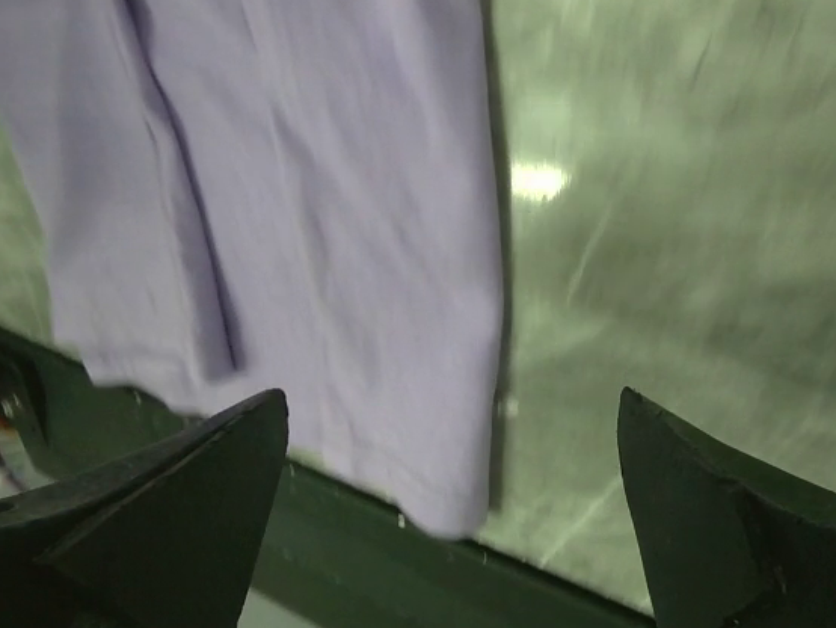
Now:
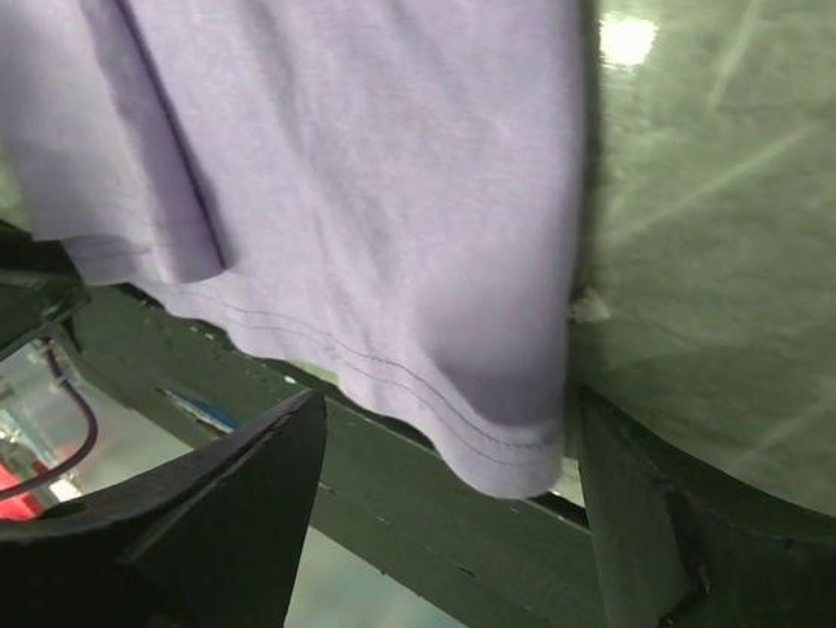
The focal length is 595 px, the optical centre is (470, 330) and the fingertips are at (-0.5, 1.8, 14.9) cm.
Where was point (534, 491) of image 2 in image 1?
[467, 529]
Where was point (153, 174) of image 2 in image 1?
[198, 304]
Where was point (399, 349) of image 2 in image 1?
[375, 435]
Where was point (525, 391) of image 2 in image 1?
[465, 461]
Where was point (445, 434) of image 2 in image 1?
[406, 492]
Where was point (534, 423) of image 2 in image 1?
[471, 482]
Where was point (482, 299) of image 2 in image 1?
[438, 400]
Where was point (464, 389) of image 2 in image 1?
[422, 461]
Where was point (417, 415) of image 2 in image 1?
[385, 480]
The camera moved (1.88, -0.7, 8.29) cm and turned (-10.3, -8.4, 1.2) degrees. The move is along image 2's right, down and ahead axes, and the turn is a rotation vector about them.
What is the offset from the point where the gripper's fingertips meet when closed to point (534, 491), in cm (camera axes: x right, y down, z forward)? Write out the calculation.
Same point in image 1: (467, 529)
Lens distortion: small
Without the rotation = (467, 529) rotated by (10.3, 8.4, -1.2) degrees = (556, 416)
Shift in y = 416 − 491 = -75 px
Pixels from centre = 416 − 330 = 86 px
Depth = (focal length × move down − pixels from centre × move ahead) / shift = (595 × (-0.7) − 86 × 8.29) / (-75) = (-416.5 − 712.94) / (-75) = -1129.44 / (-75) = 15.1 cm
Right of the camera = (x − centre x) × depth / focal length = (534 − 470) × 15.1 / 595 = 1.6 cm
Down from the camera = (y − centre y) × depth / focal length = (491 − 330) × 15.1 / 595 = 4.1 cm
From the fingertips = (right, down, depth) − fingertips = (1.6, 4.1, 15.1) − (-0.5, 1.8, 14.9) = (2.1, 2.3, 0.2) cm
Between the fingers? maybe
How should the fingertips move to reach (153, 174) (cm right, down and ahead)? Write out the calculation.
Same point in image 1: (198, 304)
Lens distortion: small
Without the rotation = (198, 304) rotated by (10.3, 8.4, -1.2) degrees = (291, 204)
Shift in x = 291 − 153 = 138 px
Pixels from centre = 291 − 470 = -179 px
Depth = (focal length × move right − pixels from centre × move ahead) / shift = (595 × 1.88 − (-179) × 8.29) / 138 = (1118.6 − (-1483.91)) / 138 = 2602.51 / 138 = 18.9 cm
Right of the camera ≈ -10.3 cm
Down from the camera ≈ -5.0 cm
From the fingertips = (right, down, depth) − fingertips = (-10.3, -5.0, 18.9) − (-0.5, 1.8, 14.9) = (-9.8, -6.8, 4.0) cm
Between the fingers? no
